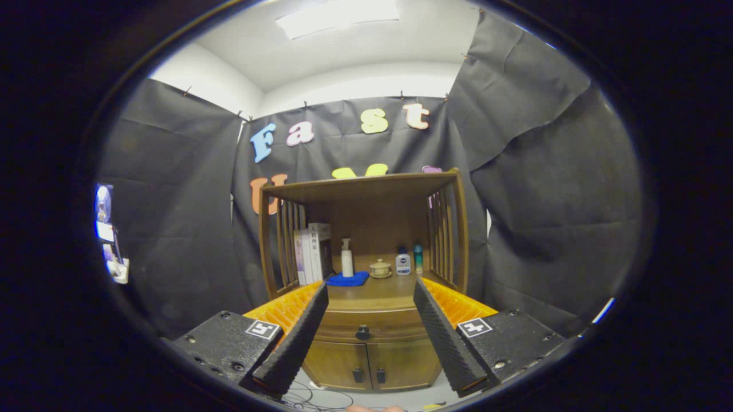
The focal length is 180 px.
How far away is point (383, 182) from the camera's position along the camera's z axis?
509 millimetres

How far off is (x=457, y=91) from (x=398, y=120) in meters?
0.607

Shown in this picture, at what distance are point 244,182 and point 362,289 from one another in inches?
47.01

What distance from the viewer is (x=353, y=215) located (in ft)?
2.647

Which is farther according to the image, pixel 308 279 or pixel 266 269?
pixel 308 279

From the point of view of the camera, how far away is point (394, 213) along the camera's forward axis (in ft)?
2.628

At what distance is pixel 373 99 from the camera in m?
1.379

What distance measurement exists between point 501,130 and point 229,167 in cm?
183.8

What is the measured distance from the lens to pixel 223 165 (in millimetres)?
1008

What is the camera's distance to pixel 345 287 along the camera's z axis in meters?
0.608

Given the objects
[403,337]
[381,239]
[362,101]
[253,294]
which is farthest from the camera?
[362,101]

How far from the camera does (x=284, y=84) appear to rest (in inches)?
81.04

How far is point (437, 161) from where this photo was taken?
1210mm

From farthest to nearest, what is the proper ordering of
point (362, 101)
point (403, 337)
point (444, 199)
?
point (362, 101), point (444, 199), point (403, 337)

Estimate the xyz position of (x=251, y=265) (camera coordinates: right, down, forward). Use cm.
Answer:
(-85.5, 45.9, 104.4)

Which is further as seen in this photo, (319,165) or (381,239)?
(319,165)

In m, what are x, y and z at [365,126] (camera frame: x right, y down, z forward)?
(-0.051, -0.741, 1.306)

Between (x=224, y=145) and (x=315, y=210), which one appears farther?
(x=224, y=145)

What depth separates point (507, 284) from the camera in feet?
2.337

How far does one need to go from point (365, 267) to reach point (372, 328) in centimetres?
38.7

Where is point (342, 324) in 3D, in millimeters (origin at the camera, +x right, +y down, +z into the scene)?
(-79, 363, 403)

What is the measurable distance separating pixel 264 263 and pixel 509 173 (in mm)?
1114

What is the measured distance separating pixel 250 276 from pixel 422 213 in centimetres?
123.4
